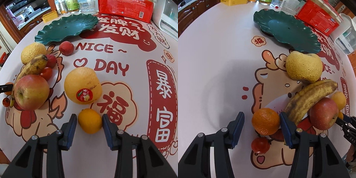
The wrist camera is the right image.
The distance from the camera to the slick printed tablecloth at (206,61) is 5.1 in.
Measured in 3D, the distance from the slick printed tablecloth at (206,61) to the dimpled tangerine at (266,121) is 6.1 in.
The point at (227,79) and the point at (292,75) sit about 4.4 in from each other.
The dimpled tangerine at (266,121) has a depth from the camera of 3.6 in.
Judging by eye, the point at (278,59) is 6.9 in from the camera.
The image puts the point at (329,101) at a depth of 4.9 in.
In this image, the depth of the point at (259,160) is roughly 4.3 in.
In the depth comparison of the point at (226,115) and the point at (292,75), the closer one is the point at (226,115).
